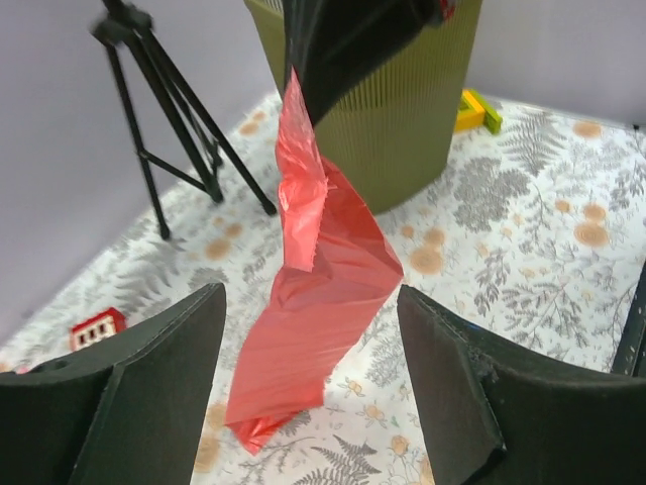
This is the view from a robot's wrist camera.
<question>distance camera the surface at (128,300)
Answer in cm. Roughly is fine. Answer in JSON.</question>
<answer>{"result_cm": 59}</answer>
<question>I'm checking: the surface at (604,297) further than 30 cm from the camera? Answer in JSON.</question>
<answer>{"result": true}</answer>
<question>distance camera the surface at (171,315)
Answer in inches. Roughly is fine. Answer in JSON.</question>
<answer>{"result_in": 4}</answer>
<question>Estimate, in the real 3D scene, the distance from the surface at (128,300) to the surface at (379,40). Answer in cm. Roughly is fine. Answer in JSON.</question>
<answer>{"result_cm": 54}</answer>
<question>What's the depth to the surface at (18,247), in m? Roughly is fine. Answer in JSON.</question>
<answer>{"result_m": 0.57}</answer>
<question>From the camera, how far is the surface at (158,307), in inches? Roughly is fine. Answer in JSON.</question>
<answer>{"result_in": 23}</answer>
